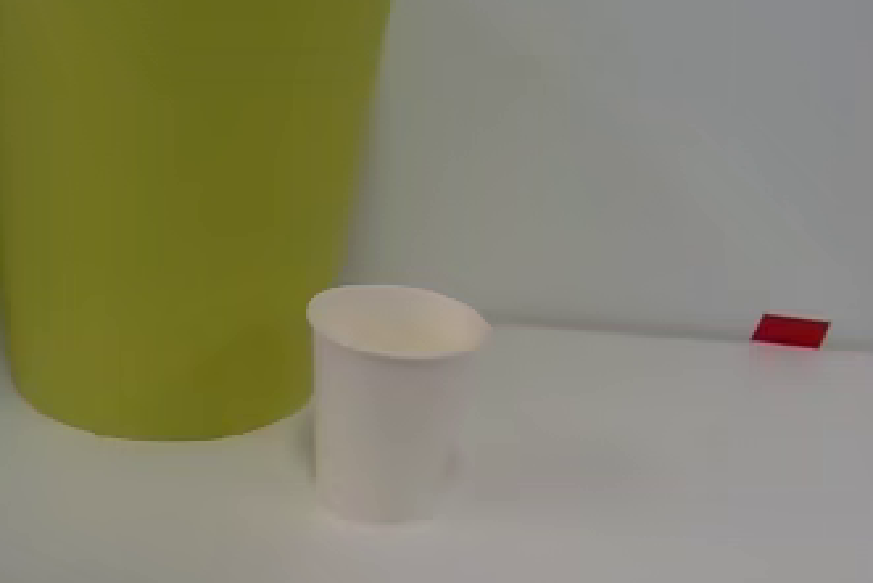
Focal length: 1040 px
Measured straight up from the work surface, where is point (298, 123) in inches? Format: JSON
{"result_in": 5.7}

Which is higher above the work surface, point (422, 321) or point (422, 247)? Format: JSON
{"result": "point (422, 321)"}

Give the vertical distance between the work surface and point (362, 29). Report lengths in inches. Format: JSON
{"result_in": 7.1}

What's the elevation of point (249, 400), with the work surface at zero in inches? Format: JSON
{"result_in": 0.7}

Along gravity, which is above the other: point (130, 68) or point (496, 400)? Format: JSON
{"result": "point (130, 68)"}

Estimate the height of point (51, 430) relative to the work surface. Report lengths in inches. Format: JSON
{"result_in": 0.0}

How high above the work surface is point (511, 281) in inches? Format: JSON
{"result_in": 1.0}

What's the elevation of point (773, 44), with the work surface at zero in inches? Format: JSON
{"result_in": 6.8}

